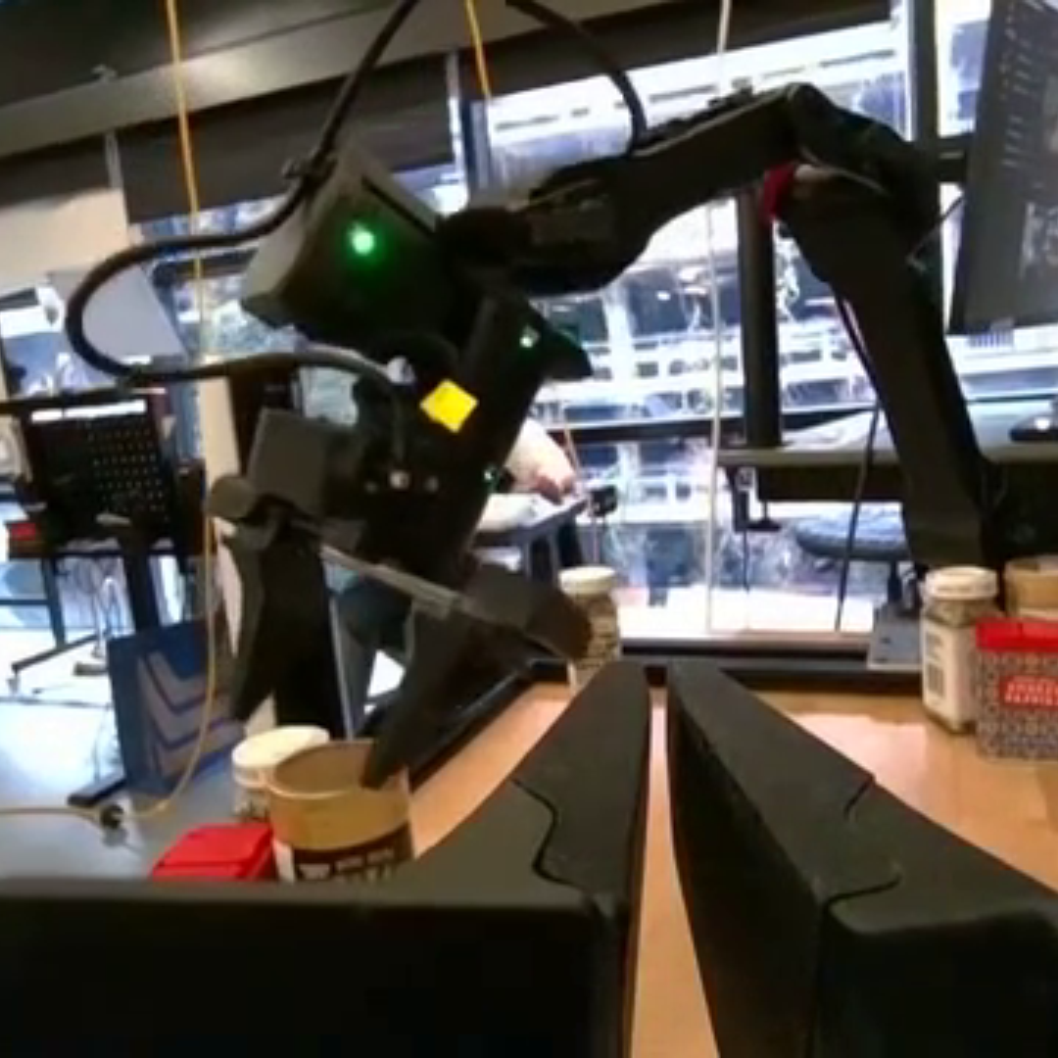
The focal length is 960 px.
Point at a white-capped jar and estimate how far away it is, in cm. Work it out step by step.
Location: (962, 586)
Edge pixels: (961, 568), (961, 730)
Size in the image = 730 - 568 = 162 px
Real size ≈ 11.0 cm
Depth = focal length * real size / size in the image = 960 * 11.0 / 162 = 65.2 cm
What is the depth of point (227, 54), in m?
3.520
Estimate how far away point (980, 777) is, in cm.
58.1
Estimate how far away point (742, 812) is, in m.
0.072
